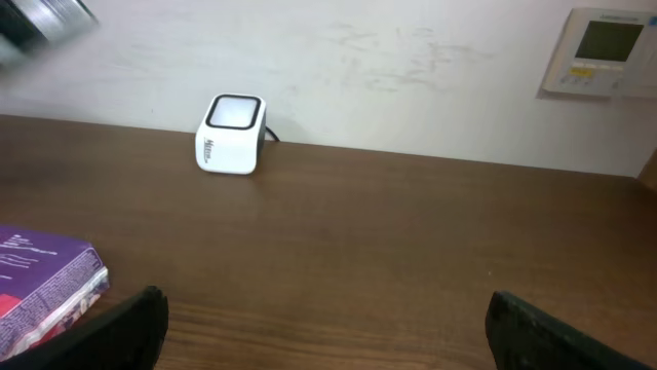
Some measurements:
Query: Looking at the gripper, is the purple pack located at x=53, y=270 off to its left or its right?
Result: Left.
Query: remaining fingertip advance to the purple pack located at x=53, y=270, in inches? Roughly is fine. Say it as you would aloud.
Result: Five inches.
